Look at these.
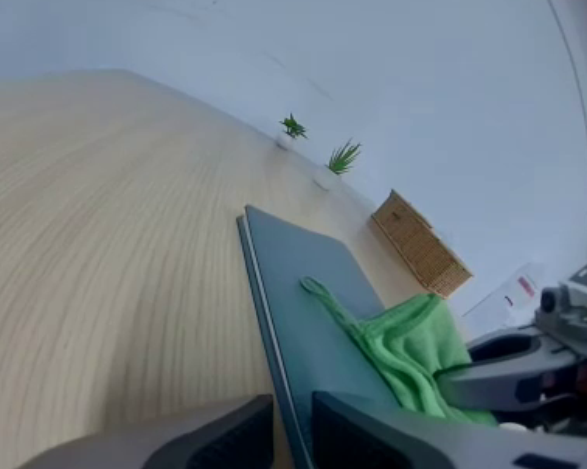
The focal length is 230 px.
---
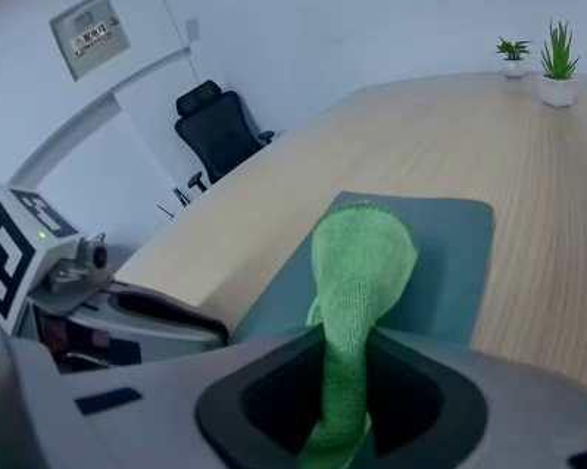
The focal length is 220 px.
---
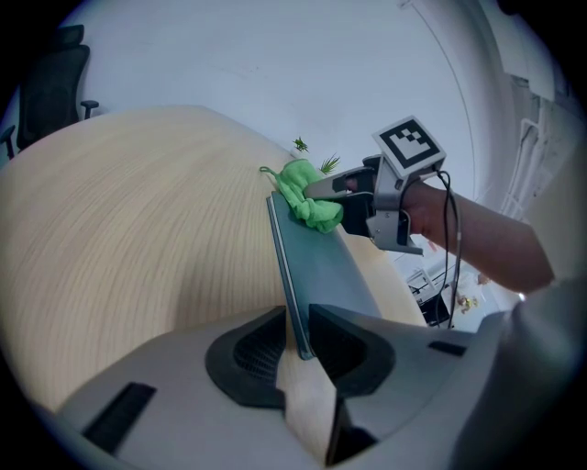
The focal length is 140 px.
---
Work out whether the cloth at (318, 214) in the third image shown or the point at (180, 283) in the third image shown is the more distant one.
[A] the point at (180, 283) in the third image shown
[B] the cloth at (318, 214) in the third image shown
B

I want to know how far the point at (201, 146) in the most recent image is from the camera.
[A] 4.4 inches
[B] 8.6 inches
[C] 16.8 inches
B

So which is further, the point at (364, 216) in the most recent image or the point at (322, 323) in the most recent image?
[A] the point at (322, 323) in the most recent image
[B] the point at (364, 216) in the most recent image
B

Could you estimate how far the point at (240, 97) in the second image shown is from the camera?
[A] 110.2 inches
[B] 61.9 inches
B

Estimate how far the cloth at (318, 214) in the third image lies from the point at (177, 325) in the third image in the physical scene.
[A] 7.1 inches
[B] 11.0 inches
A

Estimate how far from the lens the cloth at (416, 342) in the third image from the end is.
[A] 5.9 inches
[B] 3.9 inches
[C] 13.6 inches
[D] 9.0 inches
A

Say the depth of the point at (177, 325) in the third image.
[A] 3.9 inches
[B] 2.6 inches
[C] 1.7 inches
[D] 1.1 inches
B

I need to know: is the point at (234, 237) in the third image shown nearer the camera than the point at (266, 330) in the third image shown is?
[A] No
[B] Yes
A

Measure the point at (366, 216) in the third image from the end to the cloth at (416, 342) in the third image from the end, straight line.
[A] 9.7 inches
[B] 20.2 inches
B

